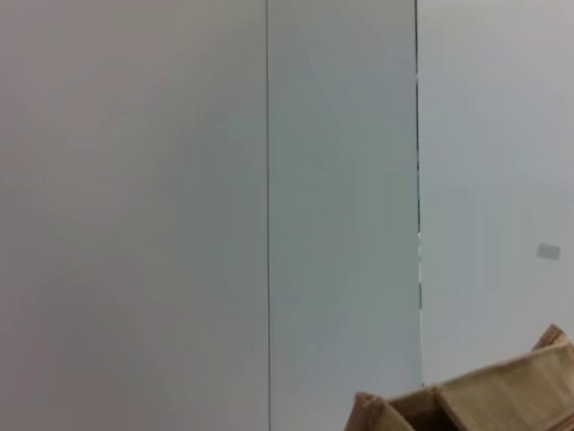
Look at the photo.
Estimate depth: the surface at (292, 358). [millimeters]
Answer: 662 millimeters
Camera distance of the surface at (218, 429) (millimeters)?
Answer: 563 millimeters
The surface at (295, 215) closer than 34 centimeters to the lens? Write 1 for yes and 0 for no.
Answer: 0
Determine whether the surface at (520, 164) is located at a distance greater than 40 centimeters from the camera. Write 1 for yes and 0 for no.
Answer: 1
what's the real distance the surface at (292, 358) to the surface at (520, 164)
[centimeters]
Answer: 46.4 centimeters
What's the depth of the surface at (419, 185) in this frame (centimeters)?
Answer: 94.4 centimeters
